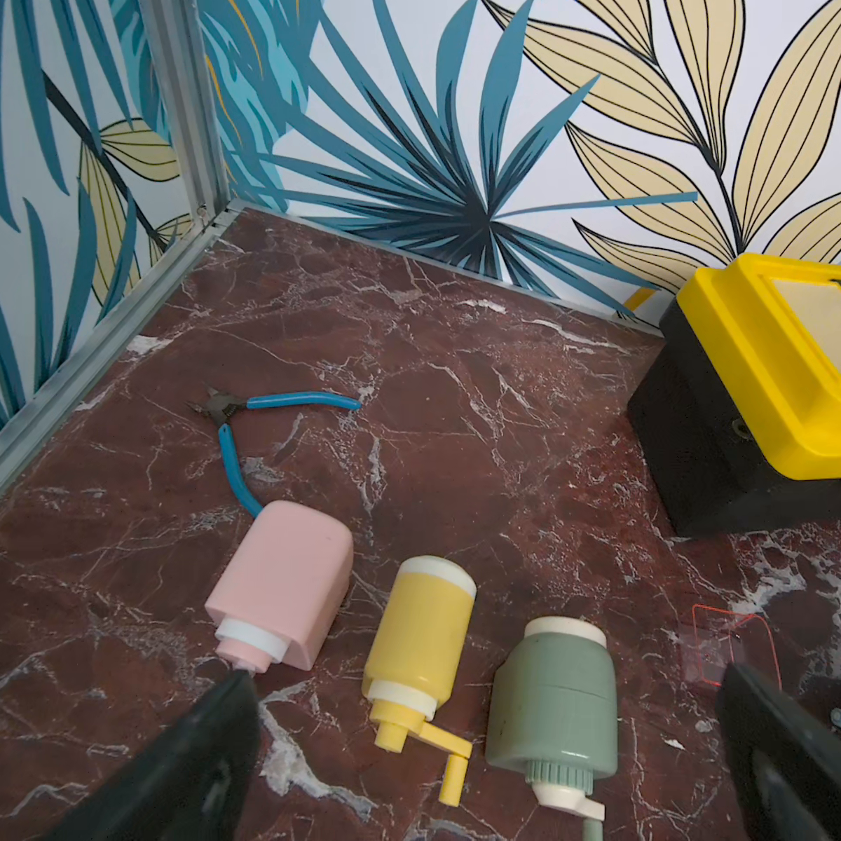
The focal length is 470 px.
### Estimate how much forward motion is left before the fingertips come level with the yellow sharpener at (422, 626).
roughly 111 mm

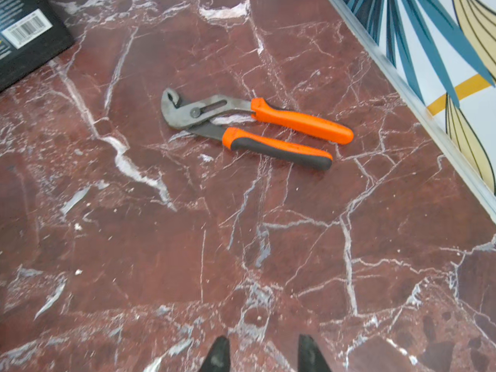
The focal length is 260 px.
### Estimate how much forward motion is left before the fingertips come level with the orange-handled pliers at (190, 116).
roughly 213 mm

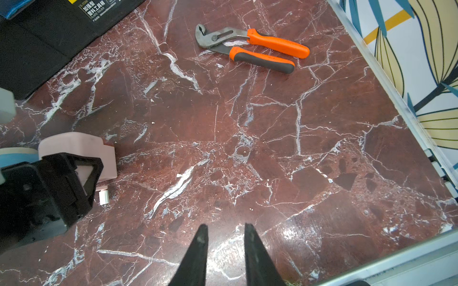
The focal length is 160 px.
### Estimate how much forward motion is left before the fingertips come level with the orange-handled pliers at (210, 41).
roughly 269 mm

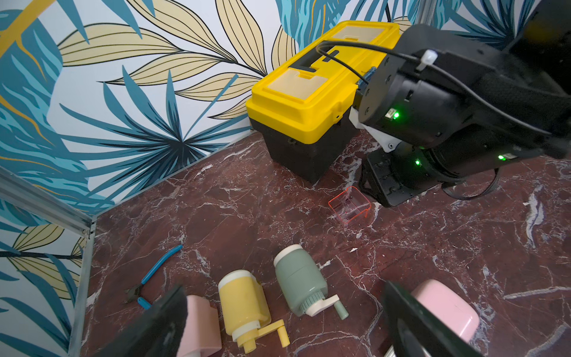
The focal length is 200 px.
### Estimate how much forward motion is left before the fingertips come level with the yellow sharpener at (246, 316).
roughly 85 mm

